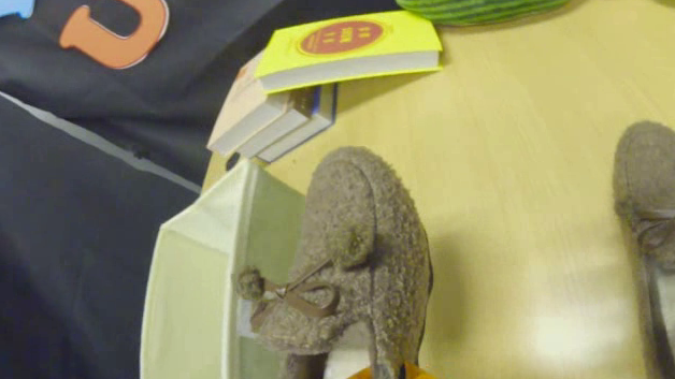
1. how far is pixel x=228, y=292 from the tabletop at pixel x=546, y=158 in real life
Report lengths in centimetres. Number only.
30.9
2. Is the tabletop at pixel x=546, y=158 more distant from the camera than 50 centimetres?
no
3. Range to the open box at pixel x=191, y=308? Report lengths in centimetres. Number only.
37.5
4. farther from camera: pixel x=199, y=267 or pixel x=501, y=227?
pixel x=199, y=267
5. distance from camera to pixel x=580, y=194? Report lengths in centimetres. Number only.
25.7
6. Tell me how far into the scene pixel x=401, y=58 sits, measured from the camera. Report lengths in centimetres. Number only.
46.0
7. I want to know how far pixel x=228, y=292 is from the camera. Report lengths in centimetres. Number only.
22.7
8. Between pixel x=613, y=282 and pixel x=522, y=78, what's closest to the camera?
pixel x=613, y=282
